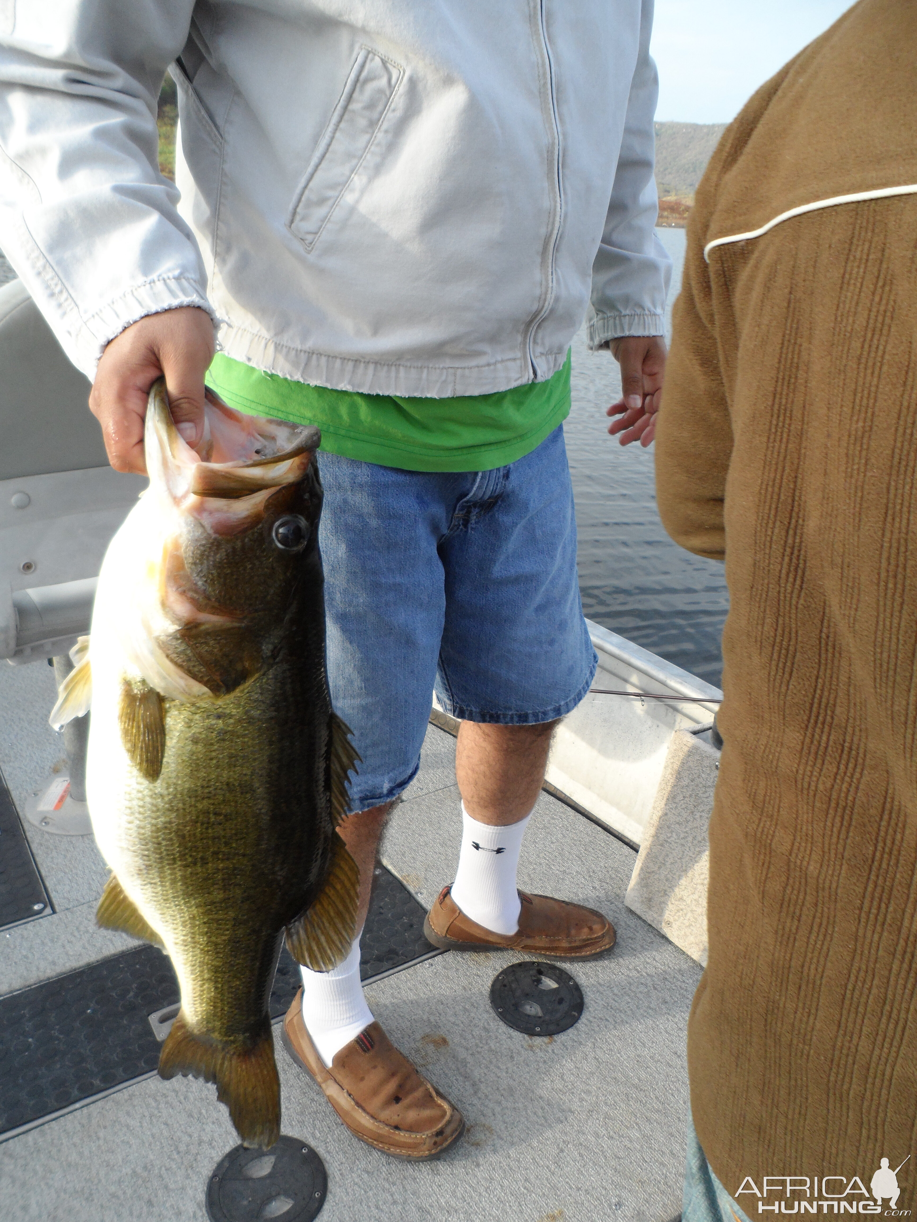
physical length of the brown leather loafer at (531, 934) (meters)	0.3
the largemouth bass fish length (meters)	0.6
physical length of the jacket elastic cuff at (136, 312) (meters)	0.1
